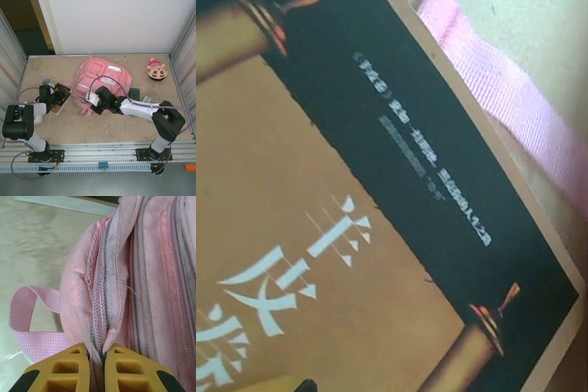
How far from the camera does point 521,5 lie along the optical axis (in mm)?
185

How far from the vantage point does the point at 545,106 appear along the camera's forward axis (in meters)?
0.182

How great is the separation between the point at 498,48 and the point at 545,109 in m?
0.029

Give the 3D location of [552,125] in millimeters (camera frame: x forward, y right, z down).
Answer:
(182, 60, -26)

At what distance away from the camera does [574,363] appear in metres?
0.159

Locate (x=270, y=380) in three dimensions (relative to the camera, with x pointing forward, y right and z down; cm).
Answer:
(8.9, -2.1, 3.2)

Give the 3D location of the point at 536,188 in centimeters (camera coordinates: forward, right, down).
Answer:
(16.9, 5.0, -0.3)

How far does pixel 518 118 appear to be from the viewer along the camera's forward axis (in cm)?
17.2

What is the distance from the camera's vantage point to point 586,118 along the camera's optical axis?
0.193m

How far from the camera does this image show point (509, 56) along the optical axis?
0.579 ft

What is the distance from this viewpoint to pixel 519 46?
181 mm

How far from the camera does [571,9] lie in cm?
20.2

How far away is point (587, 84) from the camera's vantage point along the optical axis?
19.8 cm
